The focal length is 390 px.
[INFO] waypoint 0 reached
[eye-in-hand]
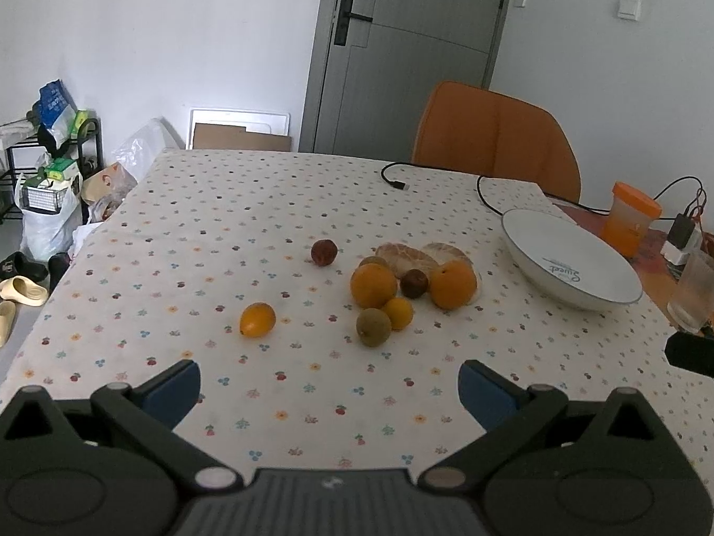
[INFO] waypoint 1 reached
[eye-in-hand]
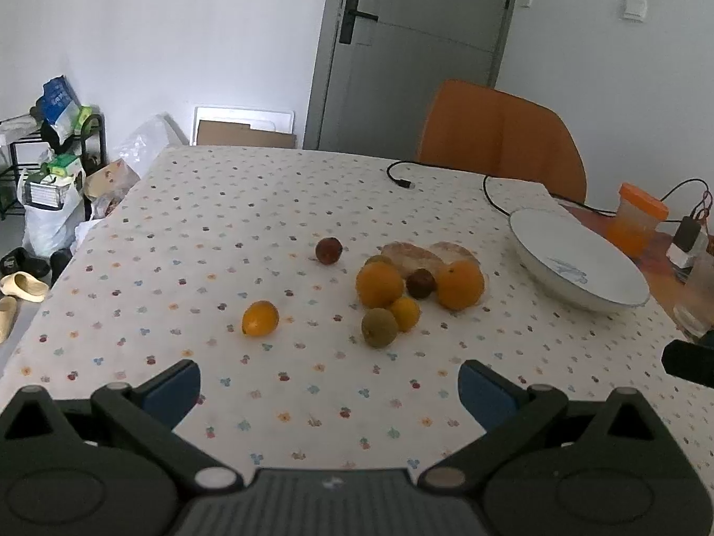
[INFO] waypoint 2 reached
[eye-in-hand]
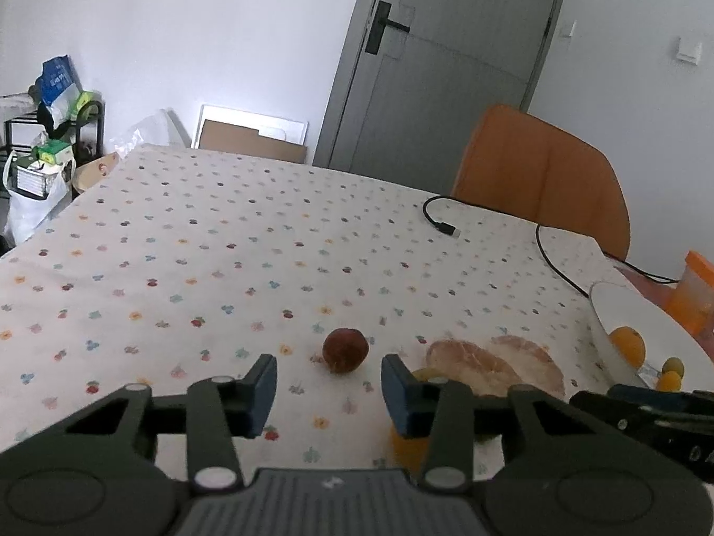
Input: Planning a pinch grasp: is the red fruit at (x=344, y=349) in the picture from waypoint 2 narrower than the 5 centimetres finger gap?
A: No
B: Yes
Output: B: Yes
